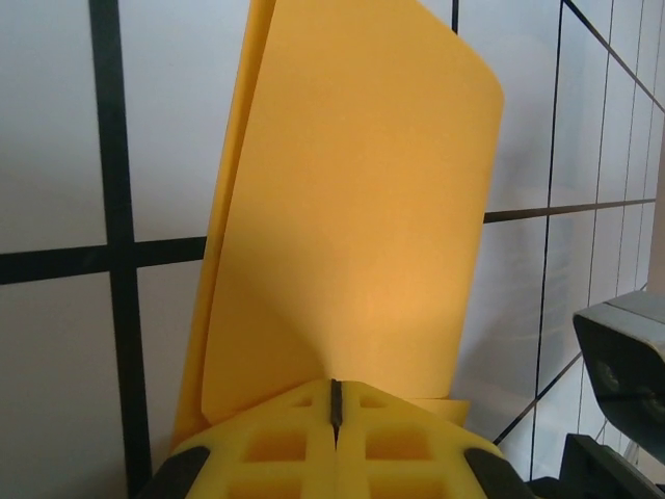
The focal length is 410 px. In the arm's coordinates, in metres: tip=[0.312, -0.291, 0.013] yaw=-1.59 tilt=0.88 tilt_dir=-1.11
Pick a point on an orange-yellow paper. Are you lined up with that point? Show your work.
Orange-yellow paper: at (338, 276)
Going straight down, the gripper lands at: (321, 395)
Offset right in the image ≈ 0.004 m
Offset up in the image ≈ 0.028 m
Image right, in the arm's axes = (cos(yaw), sin(yaw)) = (cos(-1.59), sin(-1.59)) = (-0.019, -1.000)
Image up, in the arm's axes = (-sin(yaw), cos(yaw)) = (1.000, -0.019)
Move = offset right × image right + offset up × image up = 0.004 × (-0.019, -1.000) + 0.028 × (1.000, -0.019) = (0.028, -0.005) m
New position = tip + move = (0.312, -0.291) + (0.028, -0.005) = (0.340, -0.296) m
Length of the move = √(0.028² + (-0.005)²) = 0.028 m
Lined up (within 0.02 m)? 0.028 ≥ 0.02, so no
